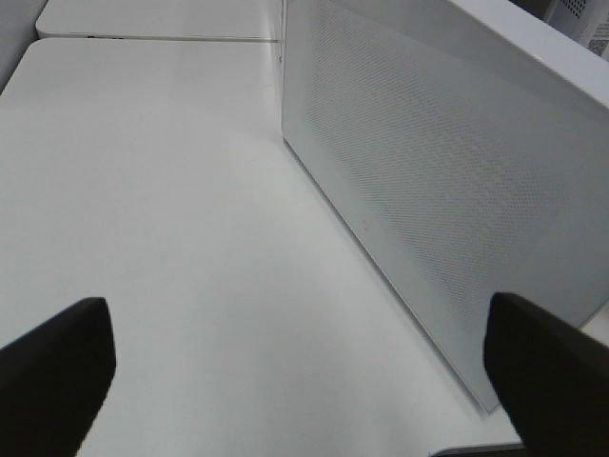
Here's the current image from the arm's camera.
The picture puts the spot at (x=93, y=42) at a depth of 66.0 centimetres.
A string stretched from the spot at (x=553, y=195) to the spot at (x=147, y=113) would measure 46.1 centimetres.
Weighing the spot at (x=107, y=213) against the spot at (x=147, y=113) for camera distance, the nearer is the spot at (x=107, y=213).
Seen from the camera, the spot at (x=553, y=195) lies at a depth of 23.4 centimetres.
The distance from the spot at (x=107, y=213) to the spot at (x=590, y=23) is 49.7 centimetres.
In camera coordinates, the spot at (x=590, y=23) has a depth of 45.0 centimetres.
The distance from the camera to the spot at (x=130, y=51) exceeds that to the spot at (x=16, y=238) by 21.4 centimetres.
